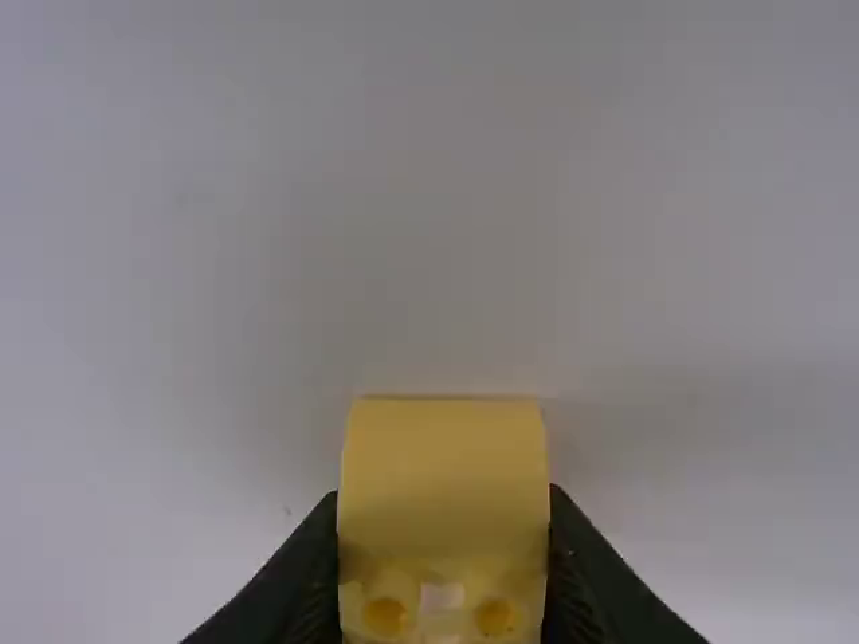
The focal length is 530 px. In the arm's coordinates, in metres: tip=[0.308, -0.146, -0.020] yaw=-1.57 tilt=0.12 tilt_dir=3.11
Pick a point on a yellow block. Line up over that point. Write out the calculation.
Yellow block: pixel (443, 464)
Spot straight below the gripper: (443, 517)
Offset right in the picture: about 0.000 m
Offset up in the picture: about 0.019 m
Picture right, in the arm's axes = (cos(yaw), sin(yaw)) = (cos(-1.57), sin(-1.57)) = (0.001, -1.000)
Picture up, in the arm's axes = (-sin(yaw), cos(yaw)) = (1.000, 0.001)
Move = offset right * picture right + offset up * picture up = 0.000 * (0.001, -1.000) + 0.019 * (1.000, 0.001) = (0.019, 0.000) m
Goal = tip + move = (0.308, -0.146) + (0.019, 0.000) = (0.327, -0.146) m
Length of the move = sqrt(0.019^2 + 0.000^2) = 0.019 m
Lined up already (within 0.02 m)? 0.019 < 0.02, so yes
